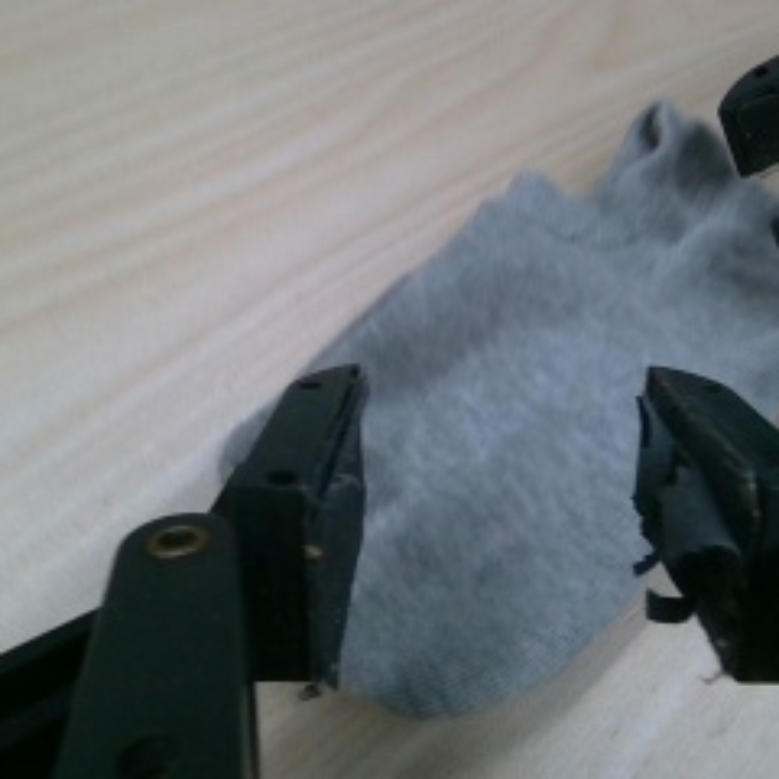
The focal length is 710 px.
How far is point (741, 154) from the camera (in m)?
0.160
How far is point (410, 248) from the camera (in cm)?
17.5
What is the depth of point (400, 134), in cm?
19.6
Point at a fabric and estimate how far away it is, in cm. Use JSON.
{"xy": [520, 404], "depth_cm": 14.8}
